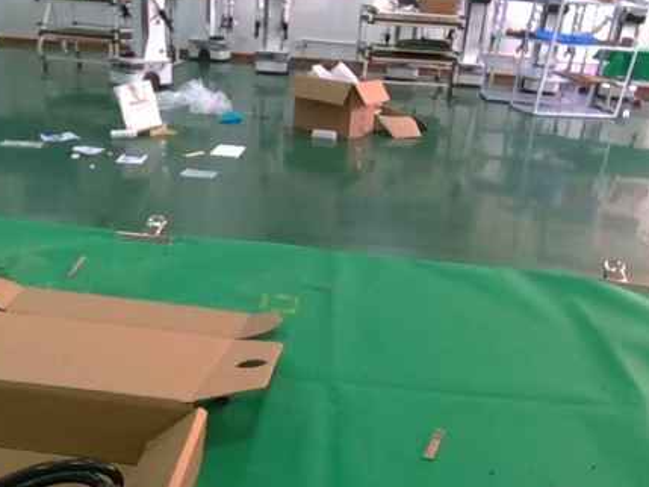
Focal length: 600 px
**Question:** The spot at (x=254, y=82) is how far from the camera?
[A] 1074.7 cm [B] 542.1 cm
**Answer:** B

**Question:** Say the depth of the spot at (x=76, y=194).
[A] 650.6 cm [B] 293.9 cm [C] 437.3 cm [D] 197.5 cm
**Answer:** B

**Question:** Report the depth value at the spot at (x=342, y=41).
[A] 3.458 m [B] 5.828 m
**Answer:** B

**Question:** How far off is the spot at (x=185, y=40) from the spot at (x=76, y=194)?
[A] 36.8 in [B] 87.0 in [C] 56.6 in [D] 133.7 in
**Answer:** D

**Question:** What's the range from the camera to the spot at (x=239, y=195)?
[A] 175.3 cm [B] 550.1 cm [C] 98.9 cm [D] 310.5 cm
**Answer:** D

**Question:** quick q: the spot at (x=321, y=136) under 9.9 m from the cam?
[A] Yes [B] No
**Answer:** A

